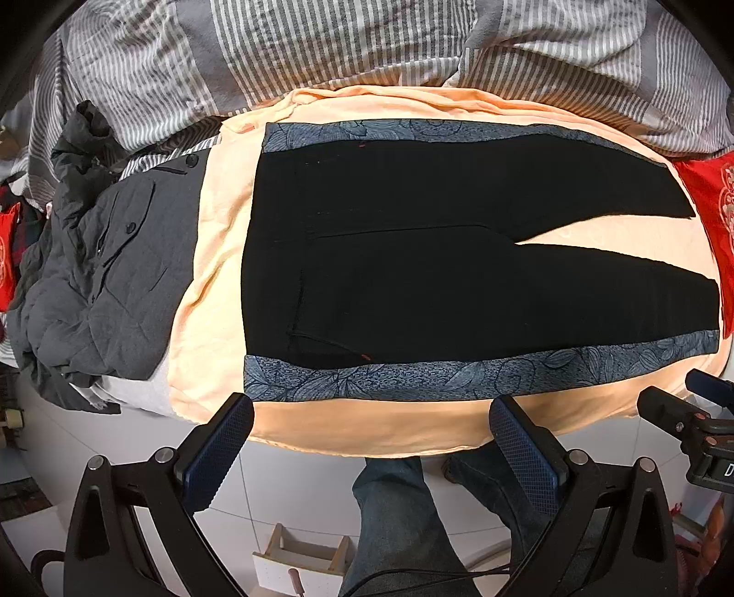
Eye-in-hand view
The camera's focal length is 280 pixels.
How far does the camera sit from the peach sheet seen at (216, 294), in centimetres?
31
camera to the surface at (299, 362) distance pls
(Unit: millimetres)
273
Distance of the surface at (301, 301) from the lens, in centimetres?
29
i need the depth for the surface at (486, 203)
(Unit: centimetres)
31
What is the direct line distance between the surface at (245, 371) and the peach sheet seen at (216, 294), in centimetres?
11
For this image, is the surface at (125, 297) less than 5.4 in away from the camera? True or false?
False.
